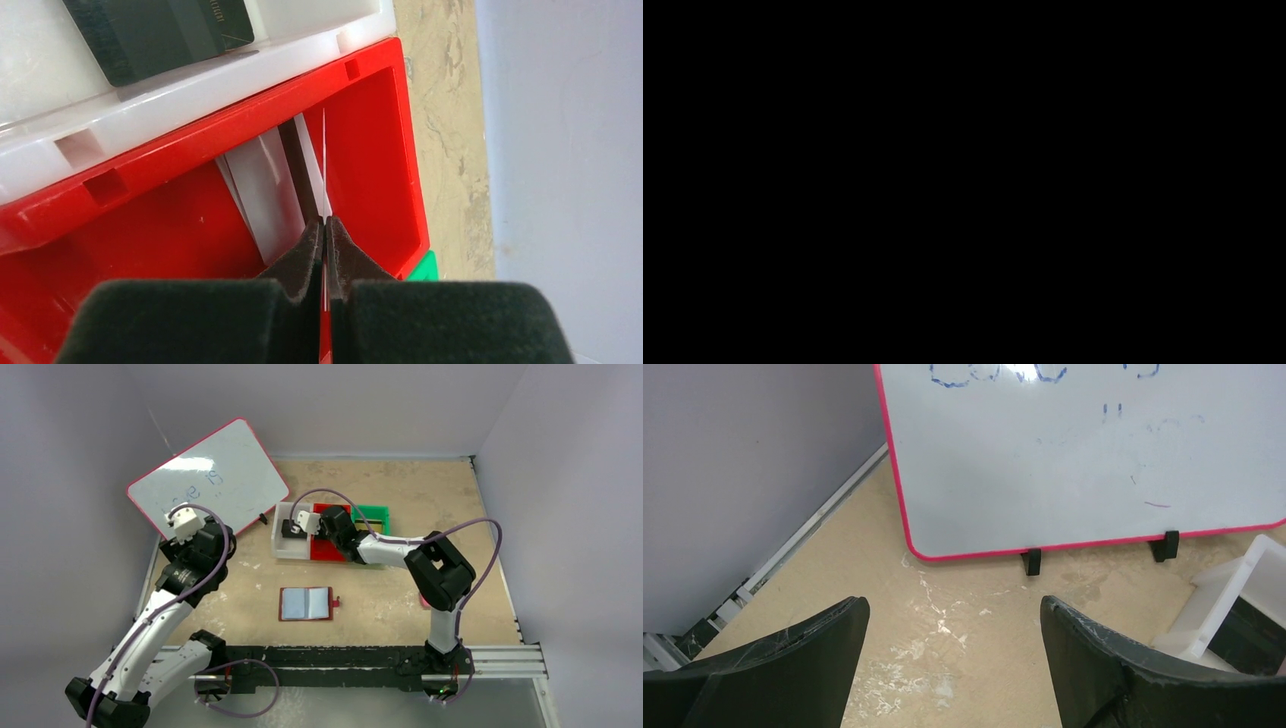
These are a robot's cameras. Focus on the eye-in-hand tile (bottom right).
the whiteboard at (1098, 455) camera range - 31.1 cm.
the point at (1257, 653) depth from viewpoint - 33.2 cm.
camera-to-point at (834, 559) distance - 37.8 cm.
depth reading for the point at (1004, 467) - 31.5 cm.
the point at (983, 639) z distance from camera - 35.0 cm.
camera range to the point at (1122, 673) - 7.1 cm.
